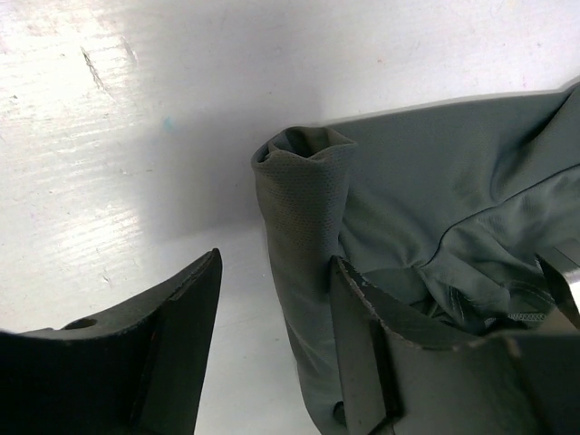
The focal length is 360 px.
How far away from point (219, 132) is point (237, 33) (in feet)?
0.14

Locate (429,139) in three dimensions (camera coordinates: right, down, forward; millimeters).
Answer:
(76, -44, 192)

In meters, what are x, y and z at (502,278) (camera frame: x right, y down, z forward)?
(0.148, 0.041, 0.243)

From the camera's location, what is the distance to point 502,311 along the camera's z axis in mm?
250

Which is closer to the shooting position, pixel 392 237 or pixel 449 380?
pixel 449 380

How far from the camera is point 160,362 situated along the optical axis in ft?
0.25

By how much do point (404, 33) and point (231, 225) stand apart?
0.412 feet

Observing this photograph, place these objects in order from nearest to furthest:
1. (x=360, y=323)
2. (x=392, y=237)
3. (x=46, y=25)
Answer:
1. (x=360, y=323)
2. (x=46, y=25)
3. (x=392, y=237)

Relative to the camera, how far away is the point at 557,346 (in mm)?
33

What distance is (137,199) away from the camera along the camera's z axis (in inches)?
6.34

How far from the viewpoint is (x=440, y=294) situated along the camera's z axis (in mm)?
231

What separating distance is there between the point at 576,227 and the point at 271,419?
254 millimetres

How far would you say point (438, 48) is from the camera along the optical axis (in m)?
0.18

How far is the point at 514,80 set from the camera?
0.648 feet

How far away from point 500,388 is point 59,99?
0.16m

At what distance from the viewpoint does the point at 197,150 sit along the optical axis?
161 millimetres

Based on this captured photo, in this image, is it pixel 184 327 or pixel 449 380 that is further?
pixel 184 327

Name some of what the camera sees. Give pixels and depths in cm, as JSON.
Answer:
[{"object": "t-shirt", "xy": [298, 200], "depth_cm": 14.1}]
